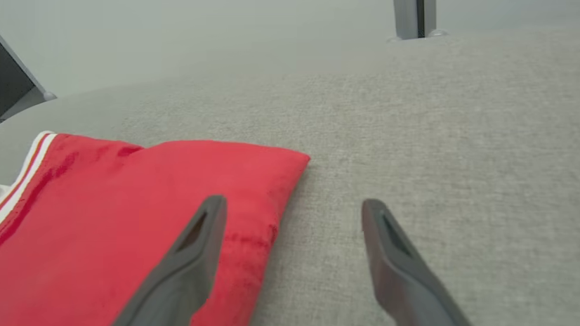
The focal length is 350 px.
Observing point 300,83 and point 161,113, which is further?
point 161,113

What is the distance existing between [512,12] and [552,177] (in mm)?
487

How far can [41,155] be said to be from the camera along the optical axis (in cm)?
24.0

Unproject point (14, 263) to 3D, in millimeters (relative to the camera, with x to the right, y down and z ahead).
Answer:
(-145, 53, 175)

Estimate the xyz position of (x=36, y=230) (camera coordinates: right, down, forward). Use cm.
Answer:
(-14.4, 3.8, 19.1)

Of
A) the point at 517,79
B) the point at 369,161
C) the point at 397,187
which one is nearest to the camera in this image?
the point at 397,187

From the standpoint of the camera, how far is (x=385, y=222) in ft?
0.312

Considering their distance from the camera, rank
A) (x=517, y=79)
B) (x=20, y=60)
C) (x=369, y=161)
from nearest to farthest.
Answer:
(x=369, y=161) → (x=517, y=79) → (x=20, y=60)

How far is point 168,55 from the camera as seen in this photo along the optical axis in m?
0.770

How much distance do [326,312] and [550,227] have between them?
0.097 m

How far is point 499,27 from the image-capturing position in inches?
21.18

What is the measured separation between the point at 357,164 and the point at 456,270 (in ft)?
0.262

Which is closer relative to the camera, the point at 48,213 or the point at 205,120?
the point at 48,213

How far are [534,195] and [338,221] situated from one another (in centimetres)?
8.7

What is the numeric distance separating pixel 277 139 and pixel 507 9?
488mm

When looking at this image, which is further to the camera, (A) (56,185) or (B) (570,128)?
(A) (56,185)

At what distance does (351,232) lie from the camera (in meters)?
0.159

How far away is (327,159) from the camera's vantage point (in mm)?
205

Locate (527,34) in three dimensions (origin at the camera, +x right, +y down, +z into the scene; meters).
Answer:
(0.188, -0.102, 0.272)

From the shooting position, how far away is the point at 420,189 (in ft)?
0.547

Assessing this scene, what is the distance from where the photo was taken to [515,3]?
512 millimetres

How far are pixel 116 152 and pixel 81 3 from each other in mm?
701

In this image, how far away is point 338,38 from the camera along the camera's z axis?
2.044 ft
